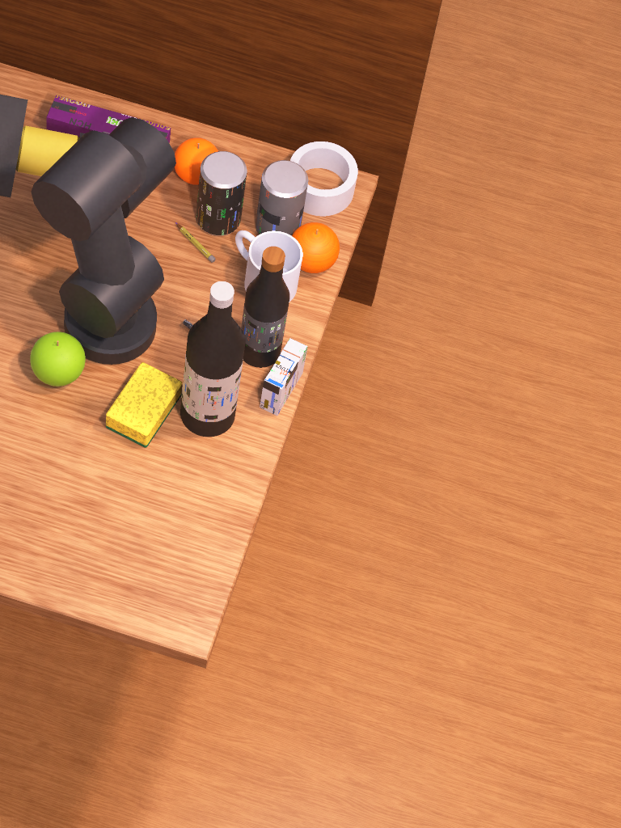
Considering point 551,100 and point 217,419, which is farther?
point 551,100

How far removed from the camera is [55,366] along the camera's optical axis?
9.523 ft

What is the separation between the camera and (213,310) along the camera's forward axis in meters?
2.720

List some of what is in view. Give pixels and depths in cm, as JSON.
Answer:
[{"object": "can", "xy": [281, 197], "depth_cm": 301.5}]

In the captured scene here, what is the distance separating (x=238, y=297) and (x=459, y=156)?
3.917 feet

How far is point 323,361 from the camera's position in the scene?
386.9 cm

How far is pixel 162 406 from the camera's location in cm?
291.5

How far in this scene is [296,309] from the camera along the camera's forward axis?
3062 mm

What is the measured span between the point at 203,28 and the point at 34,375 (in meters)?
0.768

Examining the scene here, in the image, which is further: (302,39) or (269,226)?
(302,39)

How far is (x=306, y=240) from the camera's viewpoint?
304.6cm

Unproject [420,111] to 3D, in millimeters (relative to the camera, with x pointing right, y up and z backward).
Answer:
(215, 589, -4187)

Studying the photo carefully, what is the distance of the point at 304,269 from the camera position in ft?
10.066

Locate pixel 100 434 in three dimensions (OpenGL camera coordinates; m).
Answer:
(-0.286, -0.028, -2.924)

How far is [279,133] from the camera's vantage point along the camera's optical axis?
3601mm

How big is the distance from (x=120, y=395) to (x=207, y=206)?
0.325m

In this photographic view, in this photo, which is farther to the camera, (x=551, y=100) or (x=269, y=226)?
(x=551, y=100)

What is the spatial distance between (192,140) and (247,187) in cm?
10.8
